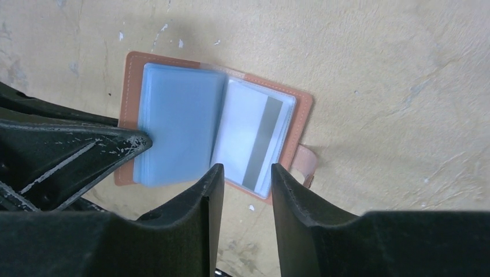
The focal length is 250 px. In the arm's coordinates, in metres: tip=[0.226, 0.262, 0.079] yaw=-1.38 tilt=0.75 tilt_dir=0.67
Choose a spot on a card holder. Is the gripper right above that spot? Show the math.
Card holder: pixel (195, 85)
Where the gripper would land: (277, 144)
Error right in the picture ≈ -0.056 m
Error up in the picture ≈ 0.047 m
Picture right, in the arm's axes = (cos(yaw), sin(yaw)) = (cos(-1.38), sin(-1.38)) = (0.190, -0.982)
Picture up, in the arm's axes = (-sin(yaw), cos(yaw)) = (0.982, 0.190)
Move = error right × picture right + error up × picture up = -0.056 × (0.190, -0.982) + 0.047 × (0.982, 0.190) = (0.036, 0.064) m
Goal = tip + move = (0.226, 0.262) + (0.036, 0.064) = (0.262, 0.326) m
Length of the move = √(0.036² + 0.064²) = 0.073 m
Lined up (within 0.02 m)? 0.073 ≥ 0.02, so no
